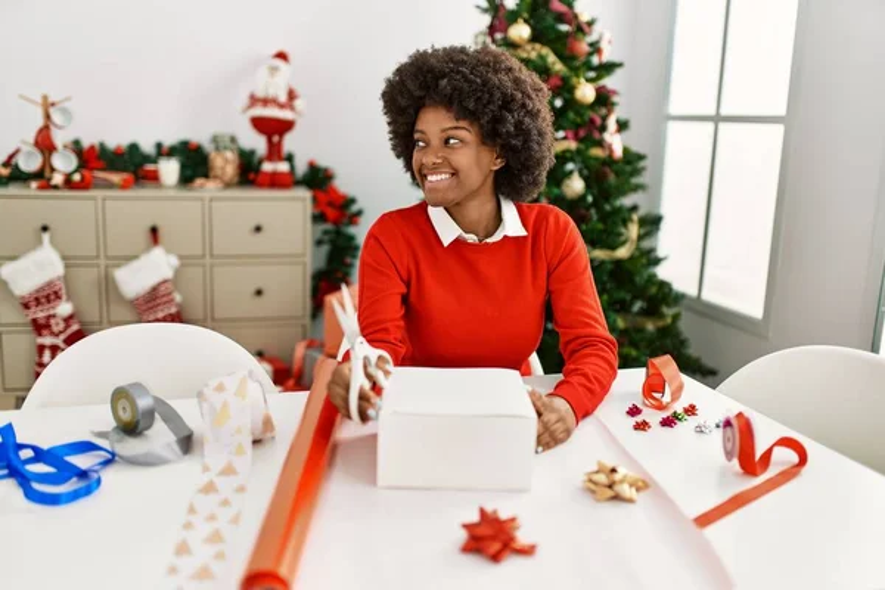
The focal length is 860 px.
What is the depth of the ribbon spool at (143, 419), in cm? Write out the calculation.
Edges: (111, 393), (189, 451)
True size ≈ 12.8 cm
Size in pixels = sqrt((189 - 111)^2 + (451 - 393)^2) = 97 px
Depth = focal length * true size / size in pixels = 860 * 12.8 / 97 = 113.5 cm
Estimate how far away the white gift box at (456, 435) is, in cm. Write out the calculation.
Edges: (376, 428), (536, 428)
True size ≈ 19.2 cm
Size in pixels = 536 - 376 = 160 px
Depth = focal length * true size / size in pixels = 860 * 19.2 / 160 = 103.2 cm
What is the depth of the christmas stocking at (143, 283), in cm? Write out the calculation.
Edges: (154, 246), (153, 321)
True size ≈ 26.6 cm
Size in pixels = sqrt((154 - 153)^2 + (321 - 246)^2) = 75 px
Depth = focal length * true size / size in pixels = 860 * 26.6 / 75 = 305.0 cm
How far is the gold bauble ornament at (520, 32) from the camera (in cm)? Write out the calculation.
Edges: (509, 40), (530, 26)
True size ≈ 7.6 cm
Size in pixels = sqrt((530 - 509)^2 + (40 - 26)^2) = 25 px
Depth = focal length * true size / size in pixels = 860 * 7.6 / 25 = 261.4 cm
